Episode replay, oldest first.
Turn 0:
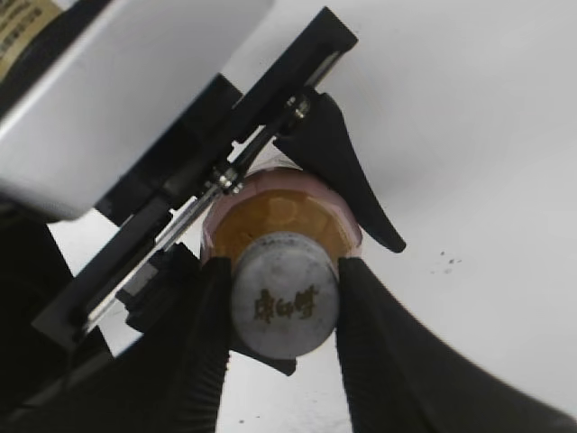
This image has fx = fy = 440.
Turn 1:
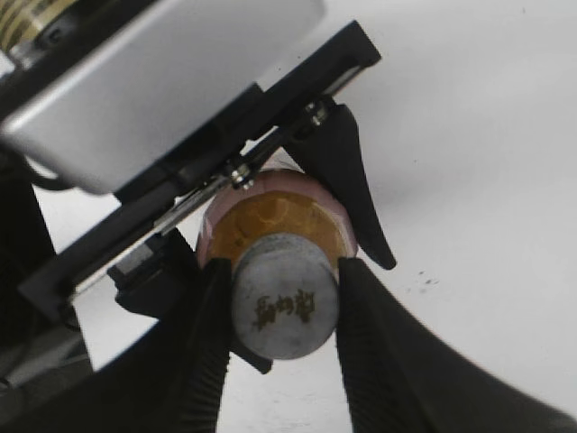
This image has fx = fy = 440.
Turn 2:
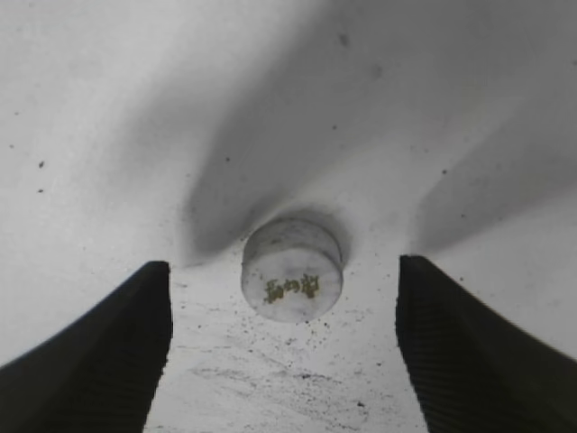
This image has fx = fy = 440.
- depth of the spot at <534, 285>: 133 mm.
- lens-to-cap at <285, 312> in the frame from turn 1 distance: 112 mm.
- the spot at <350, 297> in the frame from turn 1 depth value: 98 mm.
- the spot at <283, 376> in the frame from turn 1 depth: 342 mm.
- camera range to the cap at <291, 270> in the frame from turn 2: 118 mm.
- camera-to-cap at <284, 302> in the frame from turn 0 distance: 110 mm.
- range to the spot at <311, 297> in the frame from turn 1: 112 mm.
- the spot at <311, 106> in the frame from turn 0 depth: 157 mm.
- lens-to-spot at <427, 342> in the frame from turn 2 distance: 99 mm.
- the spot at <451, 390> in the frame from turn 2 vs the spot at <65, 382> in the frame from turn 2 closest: The spot at <65, 382> in the frame from turn 2.
